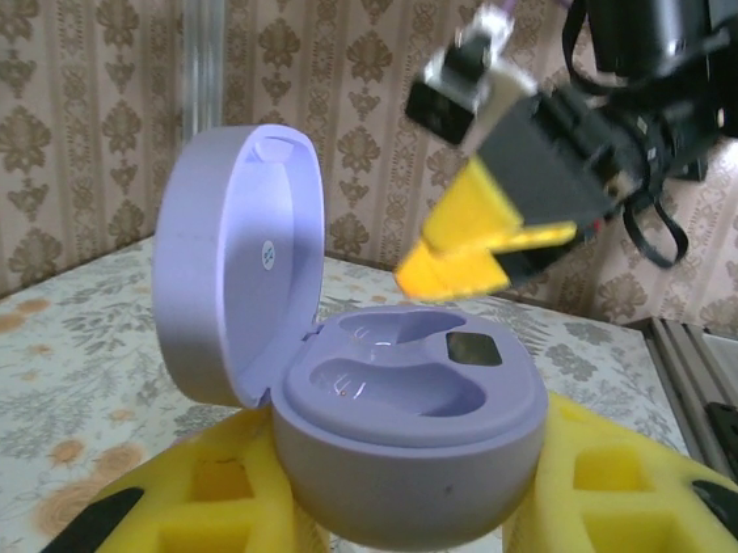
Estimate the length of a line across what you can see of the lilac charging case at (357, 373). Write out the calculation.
Physical size: about 5.7 cm
Opposite edges: (167, 191), (507, 516)
Size in the image = sqrt((507 - 167)^2 + (516 - 191)^2) = 470 px
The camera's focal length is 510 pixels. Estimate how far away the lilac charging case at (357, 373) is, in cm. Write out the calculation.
Distance = focal length * physical size / size in the image = 510 * 5.7 / 470 = 6.2 cm
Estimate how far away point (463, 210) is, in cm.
20.0
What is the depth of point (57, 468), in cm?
35.1
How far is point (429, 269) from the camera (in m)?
0.273
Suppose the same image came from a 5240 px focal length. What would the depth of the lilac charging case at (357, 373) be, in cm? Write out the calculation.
Distance = focal length * physical size / size in the image = 5240 * 5.7 / 470 = 63.5 cm
